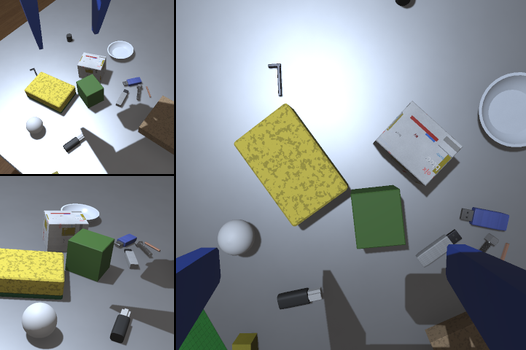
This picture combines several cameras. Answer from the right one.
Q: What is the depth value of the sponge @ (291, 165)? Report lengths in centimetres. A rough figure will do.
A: approximately 30 cm
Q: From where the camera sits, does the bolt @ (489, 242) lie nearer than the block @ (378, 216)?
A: no
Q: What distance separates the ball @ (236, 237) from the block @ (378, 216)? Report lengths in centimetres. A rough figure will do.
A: approximately 15 cm
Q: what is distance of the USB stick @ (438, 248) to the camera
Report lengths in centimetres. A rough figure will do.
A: approximately 32 cm
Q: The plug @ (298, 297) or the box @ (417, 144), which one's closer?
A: the box
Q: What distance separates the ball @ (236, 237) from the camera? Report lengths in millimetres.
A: approximately 297 mm
